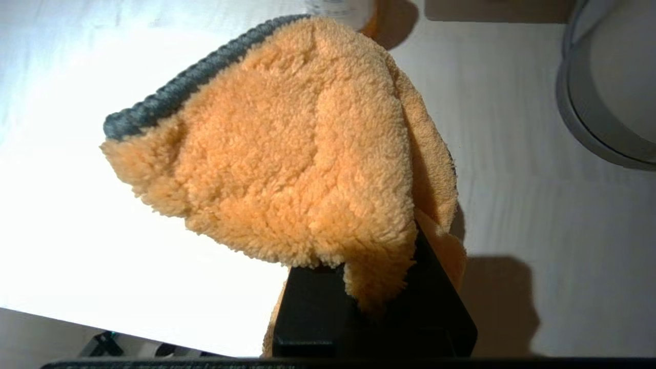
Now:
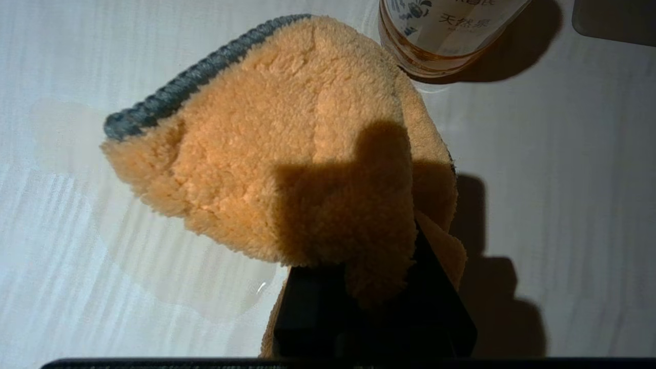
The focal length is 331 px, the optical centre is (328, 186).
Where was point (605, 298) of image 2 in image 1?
[470, 171]
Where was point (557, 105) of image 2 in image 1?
[428, 62]
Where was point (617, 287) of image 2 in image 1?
[477, 164]
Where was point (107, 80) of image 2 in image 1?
[166, 81]
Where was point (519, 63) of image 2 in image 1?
[403, 42]
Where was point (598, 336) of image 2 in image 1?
[469, 195]
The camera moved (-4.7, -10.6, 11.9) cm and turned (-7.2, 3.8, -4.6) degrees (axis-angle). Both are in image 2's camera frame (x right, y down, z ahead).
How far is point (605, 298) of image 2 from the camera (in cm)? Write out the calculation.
Same point in image 1: (470, 171)
Lens distortion: small
Corrected for the turn = (470, 171) rotated by (7.2, -3.8, 4.6) degrees = (449, 140)
Parallax in y = 140 - 298 = -158 px
Pixels from centre = 140 - 186 = -46 px
Depth = (focal length · move down - pixels from centre · move ahead) / parallax = (331 · (-10.6) - (-46) · 11.9) / (-158) = (-3508.6 - (-547.4)) / (-158) = -2961.2 / (-158) = 18.7 cm
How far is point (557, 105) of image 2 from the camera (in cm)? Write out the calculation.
Same point in image 1: (428, 62)
Lens distortion: small
Corrected for the turn = (428, 62) rotated by (7.2, -3.8, 4.6) degrees = (421, 23)
Parallax in x = 421 - 557 = -136 px
Pixels from centre = 421 - 328 = 93 px
Depth = (focal length · move right - pixels from centre · move ahead) / parallax = (331 · (-4.7) - 93 · 11.9) / (-136) = (-1555.7 - 1106.7) / (-136) = -2662.4 / (-136) = 19.6 cm
